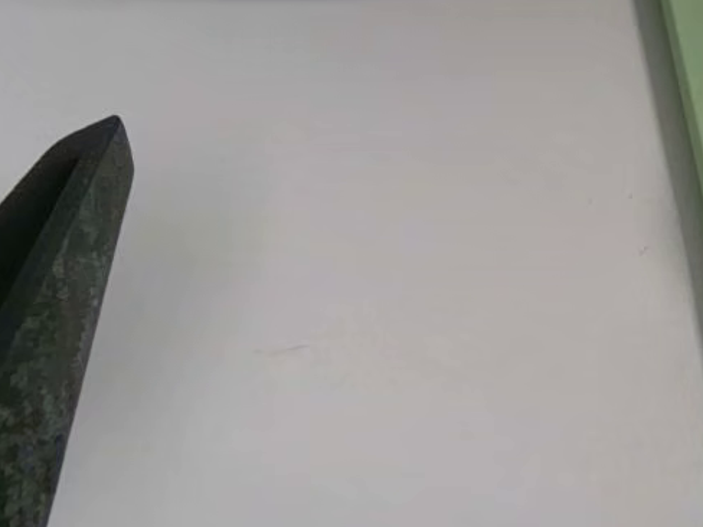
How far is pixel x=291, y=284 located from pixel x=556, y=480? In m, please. 0.106
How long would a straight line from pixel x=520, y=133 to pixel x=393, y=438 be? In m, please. 0.116
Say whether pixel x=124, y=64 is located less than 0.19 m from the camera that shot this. no
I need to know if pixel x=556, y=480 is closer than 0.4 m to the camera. yes
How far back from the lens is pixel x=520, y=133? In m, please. 0.330
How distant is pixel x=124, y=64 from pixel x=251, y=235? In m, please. 0.078
